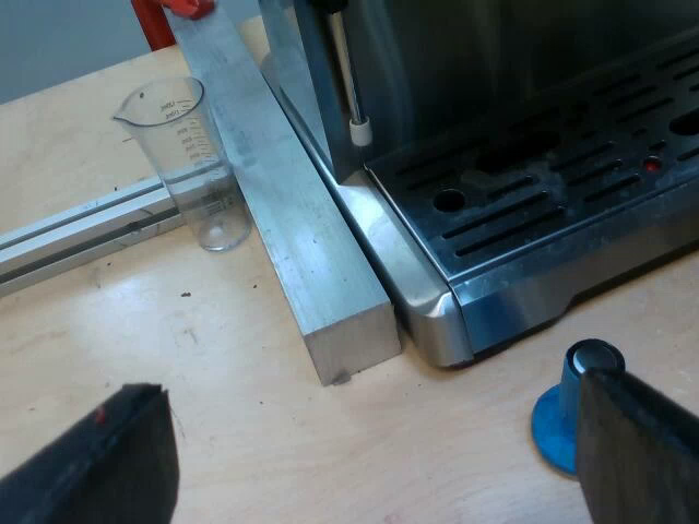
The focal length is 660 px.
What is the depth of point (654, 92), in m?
0.418
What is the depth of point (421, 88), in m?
0.397
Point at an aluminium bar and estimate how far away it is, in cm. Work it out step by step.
Pixel: (296, 229)
Edge pixels: (246, 199), (315, 169)
Span in pixels = √((315 − 246)² + (199 − 169)²) = 75 px
Real span ≈ 4.9 cm
Depth = focal length × real span ÷ span in pixels = 660 × 4.9 ÷ 75 = 43.1 cm
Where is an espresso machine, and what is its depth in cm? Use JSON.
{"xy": [524, 218], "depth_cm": 36.7}
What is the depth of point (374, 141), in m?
0.409
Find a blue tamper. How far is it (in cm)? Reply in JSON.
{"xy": [552, 427], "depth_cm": 32.8}
